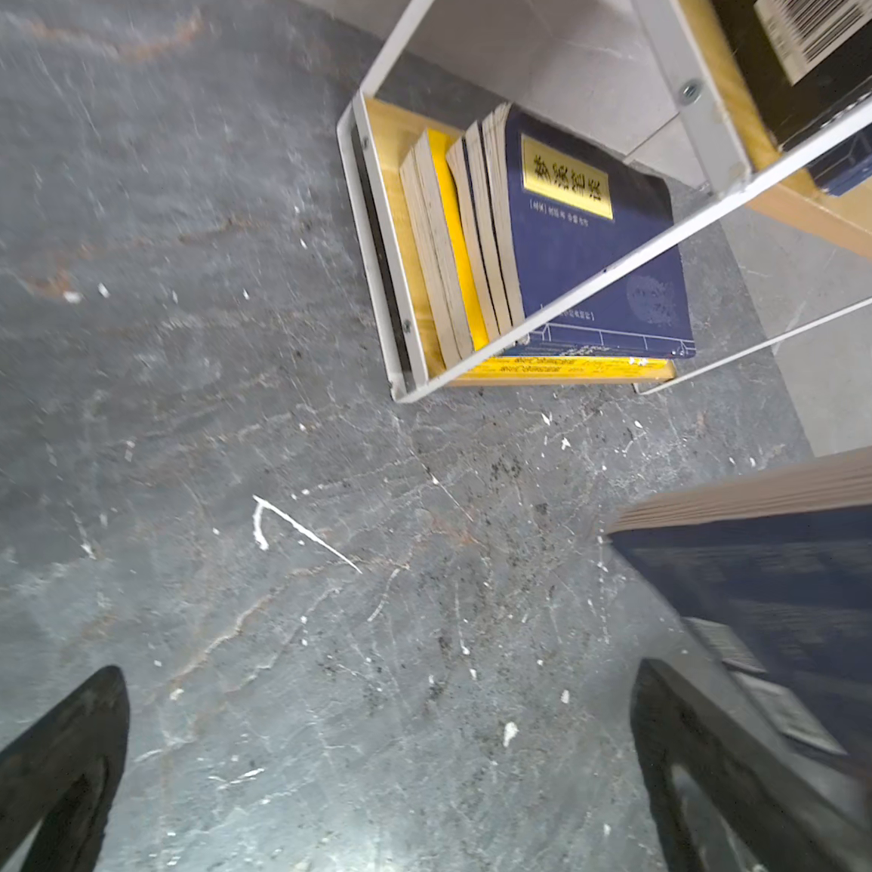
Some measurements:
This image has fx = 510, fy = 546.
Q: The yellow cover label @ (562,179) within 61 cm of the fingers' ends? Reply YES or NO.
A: YES
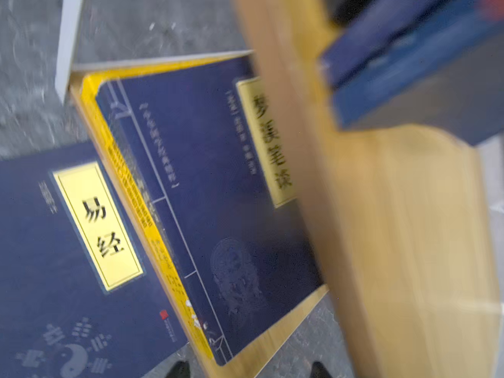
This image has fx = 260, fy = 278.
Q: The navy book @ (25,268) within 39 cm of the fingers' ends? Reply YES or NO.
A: YES
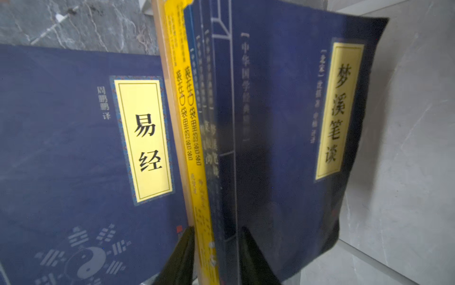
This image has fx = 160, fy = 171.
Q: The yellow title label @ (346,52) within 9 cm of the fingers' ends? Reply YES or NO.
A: NO
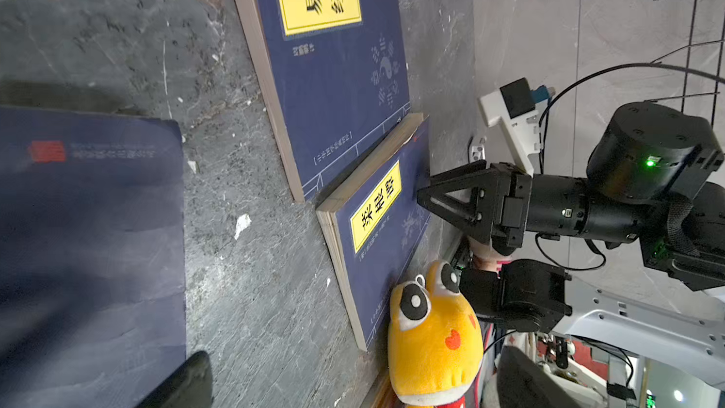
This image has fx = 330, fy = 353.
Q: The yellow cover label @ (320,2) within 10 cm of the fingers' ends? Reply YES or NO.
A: NO
